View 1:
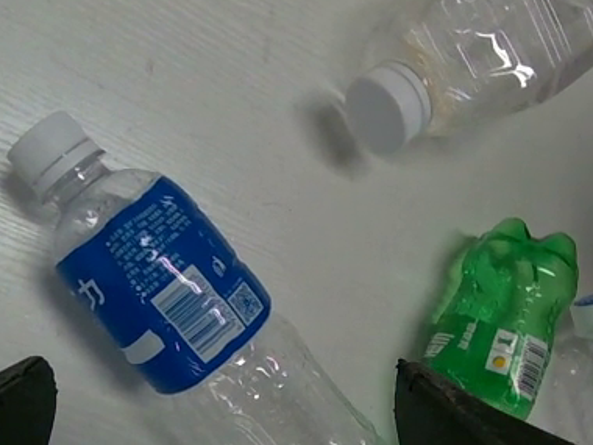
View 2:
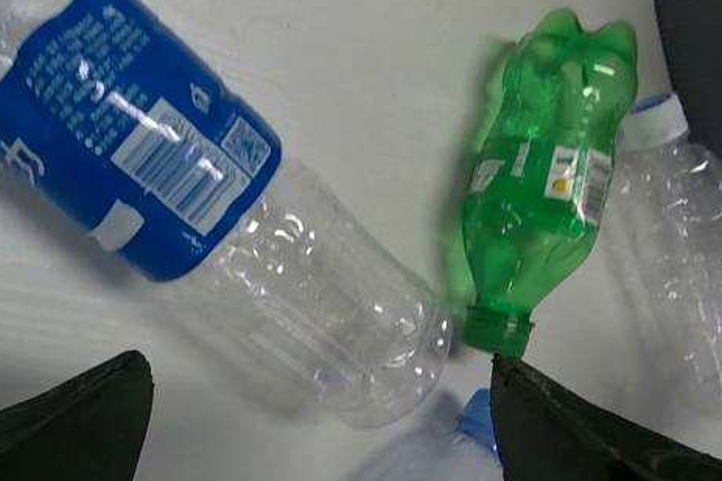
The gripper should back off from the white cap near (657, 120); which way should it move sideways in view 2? left
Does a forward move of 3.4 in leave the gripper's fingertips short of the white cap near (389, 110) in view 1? yes
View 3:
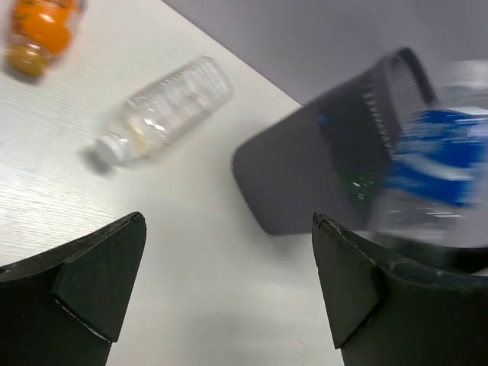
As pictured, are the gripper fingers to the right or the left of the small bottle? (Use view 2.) left
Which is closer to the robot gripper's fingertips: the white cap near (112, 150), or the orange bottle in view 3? white cap
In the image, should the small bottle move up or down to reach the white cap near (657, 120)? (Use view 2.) up
